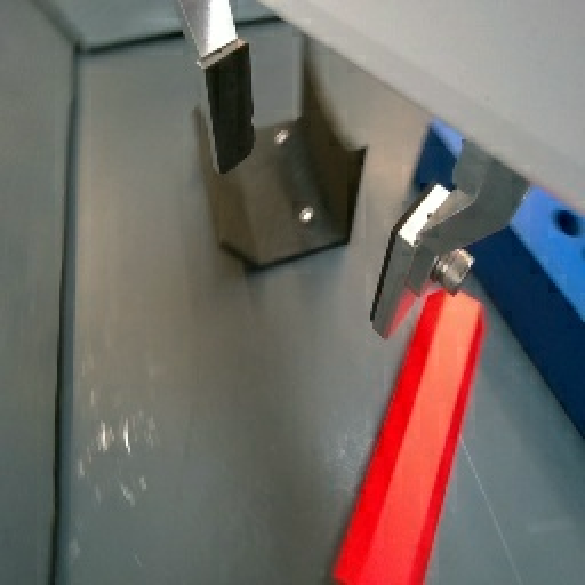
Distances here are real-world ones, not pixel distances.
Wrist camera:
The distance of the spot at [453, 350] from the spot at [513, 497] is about 7.6 cm.
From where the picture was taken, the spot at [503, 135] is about 6.4 cm away.
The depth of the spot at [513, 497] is 21.6 cm.
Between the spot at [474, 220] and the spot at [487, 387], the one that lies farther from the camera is the spot at [487, 387].
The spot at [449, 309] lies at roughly 22.9 cm from the camera.
